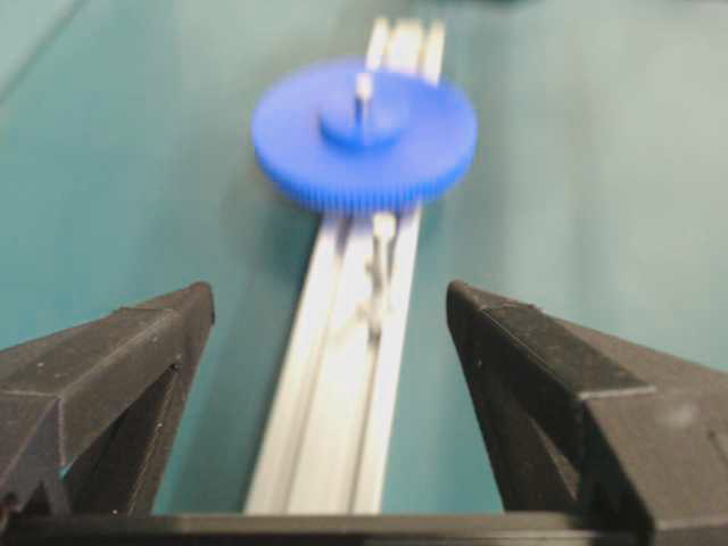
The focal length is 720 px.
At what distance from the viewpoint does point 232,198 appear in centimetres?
53.0

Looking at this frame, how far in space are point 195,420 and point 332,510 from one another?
0.336 feet

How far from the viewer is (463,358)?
0.508 ft

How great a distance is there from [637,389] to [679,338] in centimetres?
37.4

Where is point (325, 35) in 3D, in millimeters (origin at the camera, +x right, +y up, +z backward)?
(-24, 227, -706)

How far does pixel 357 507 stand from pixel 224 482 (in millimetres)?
75

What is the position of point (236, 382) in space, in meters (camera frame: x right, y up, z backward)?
(-0.066, -0.066, -0.418)

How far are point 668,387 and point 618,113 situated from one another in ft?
1.832

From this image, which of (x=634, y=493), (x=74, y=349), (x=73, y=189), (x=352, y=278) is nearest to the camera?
(x=634, y=493)

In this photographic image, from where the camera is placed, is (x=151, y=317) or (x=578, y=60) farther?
(x=578, y=60)

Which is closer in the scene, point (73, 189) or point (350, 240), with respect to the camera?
point (350, 240)

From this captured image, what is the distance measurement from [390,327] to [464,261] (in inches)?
3.69

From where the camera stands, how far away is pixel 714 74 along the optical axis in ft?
2.142

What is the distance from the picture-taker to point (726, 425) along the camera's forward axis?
0.092 m

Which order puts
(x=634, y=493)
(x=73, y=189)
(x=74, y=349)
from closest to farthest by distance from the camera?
(x=634, y=493)
(x=74, y=349)
(x=73, y=189)

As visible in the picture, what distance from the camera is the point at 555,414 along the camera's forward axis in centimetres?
10.7

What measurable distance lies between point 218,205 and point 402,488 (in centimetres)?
25.0

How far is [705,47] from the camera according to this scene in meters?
0.691

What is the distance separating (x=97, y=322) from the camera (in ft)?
0.416

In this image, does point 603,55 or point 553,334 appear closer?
point 553,334

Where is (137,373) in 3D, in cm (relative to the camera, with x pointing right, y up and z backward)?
(-3.5, -1.7, -11.8)

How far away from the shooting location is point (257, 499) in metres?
0.344

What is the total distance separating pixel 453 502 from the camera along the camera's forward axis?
14.33 inches
